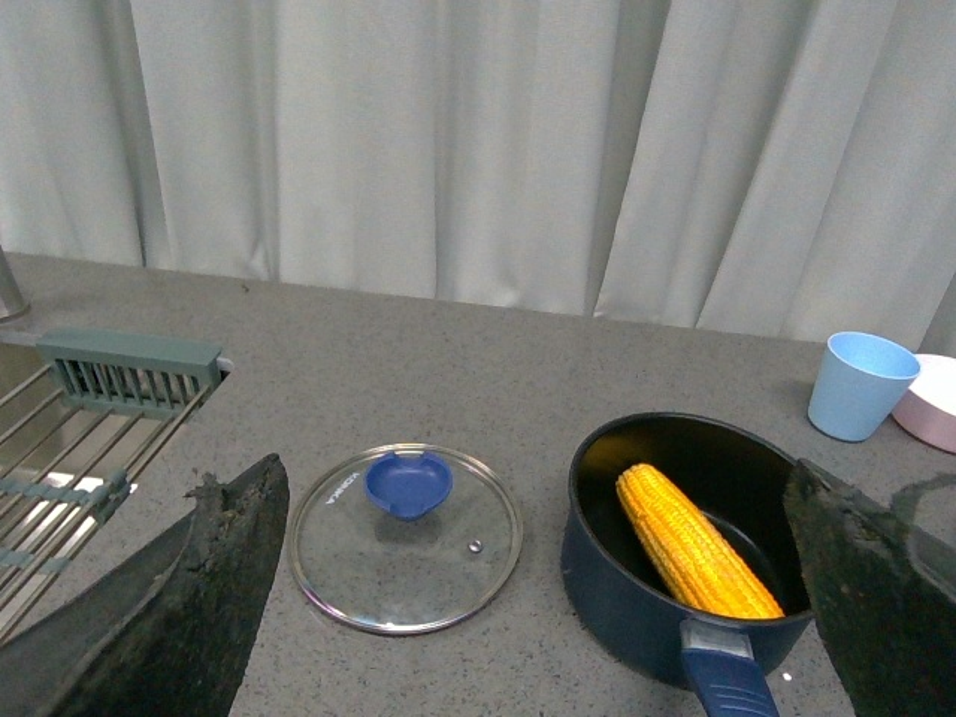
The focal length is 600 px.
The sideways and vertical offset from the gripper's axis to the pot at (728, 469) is 7 in right and 9 in down.
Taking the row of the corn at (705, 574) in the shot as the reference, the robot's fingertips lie above it.
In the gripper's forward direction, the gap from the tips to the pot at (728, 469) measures 10 in.
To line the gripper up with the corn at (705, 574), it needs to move 5 in right.
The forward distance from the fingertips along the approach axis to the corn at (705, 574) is 6 in.
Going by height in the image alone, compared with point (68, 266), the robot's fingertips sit lower.
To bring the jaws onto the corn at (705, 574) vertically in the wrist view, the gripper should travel 8 in down.
